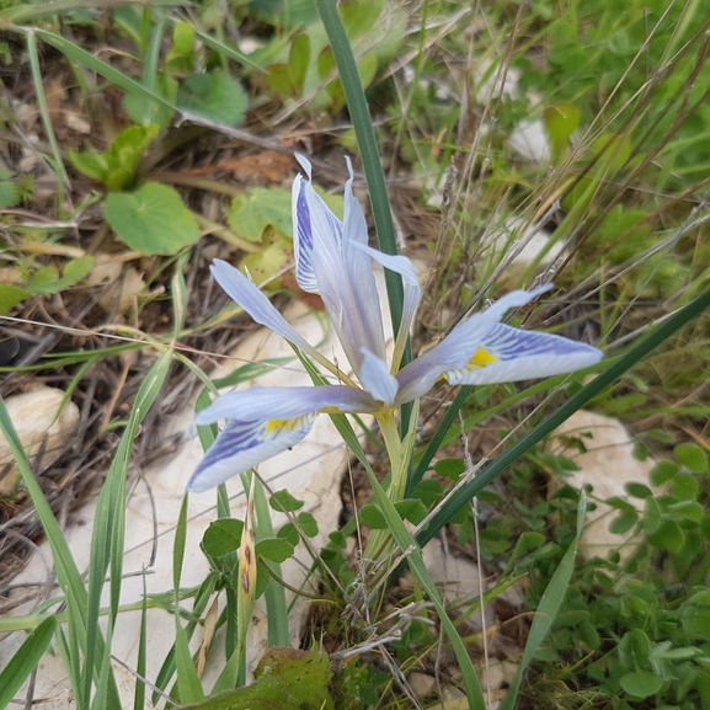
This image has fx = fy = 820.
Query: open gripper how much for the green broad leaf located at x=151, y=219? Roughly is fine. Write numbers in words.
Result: twenty-one millimetres
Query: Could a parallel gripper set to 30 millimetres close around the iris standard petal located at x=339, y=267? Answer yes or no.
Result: yes
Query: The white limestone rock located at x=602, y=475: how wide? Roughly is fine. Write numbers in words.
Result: twenty-seven millimetres
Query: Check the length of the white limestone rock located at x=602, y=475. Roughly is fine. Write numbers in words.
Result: forty-one millimetres
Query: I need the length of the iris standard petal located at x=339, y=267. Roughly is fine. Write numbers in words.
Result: forty-three millimetres
